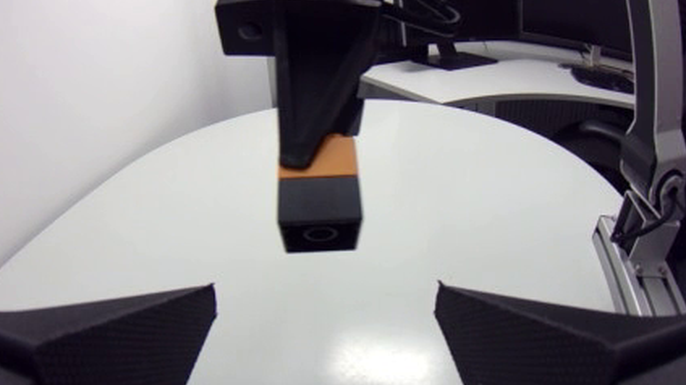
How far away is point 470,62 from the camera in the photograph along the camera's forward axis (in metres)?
1.316

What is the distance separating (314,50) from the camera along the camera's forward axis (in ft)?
0.518

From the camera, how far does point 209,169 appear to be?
65.9 centimetres

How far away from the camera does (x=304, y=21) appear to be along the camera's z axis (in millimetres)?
161

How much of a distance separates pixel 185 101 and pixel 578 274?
0.945m

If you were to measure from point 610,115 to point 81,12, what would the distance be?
5.559ft

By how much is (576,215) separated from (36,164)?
0.908 m

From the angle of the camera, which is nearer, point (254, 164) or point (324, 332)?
point (324, 332)

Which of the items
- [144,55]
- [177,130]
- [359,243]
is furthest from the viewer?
[177,130]

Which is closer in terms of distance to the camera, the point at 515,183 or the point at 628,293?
the point at 628,293

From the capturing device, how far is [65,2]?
48.0 cm

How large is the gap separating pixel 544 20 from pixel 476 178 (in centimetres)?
118.6

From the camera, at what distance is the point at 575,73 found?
1215 millimetres

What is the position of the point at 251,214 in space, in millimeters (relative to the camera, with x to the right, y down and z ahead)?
(-132, 31, 519)

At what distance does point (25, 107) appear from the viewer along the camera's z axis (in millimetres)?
451

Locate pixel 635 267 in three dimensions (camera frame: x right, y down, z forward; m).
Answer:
(0.327, 0.081, 0.307)

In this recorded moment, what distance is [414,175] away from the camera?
0.594 m

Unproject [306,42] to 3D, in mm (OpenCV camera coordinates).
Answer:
(-16, -69, 160)

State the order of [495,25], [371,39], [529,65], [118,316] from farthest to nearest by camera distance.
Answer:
[529,65]
[495,25]
[371,39]
[118,316]

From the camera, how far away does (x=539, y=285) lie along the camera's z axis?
0.364 m

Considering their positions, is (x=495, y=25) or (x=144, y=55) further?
(x=495, y=25)

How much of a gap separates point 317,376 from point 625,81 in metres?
1.594

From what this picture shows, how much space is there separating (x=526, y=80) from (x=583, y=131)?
38.2cm
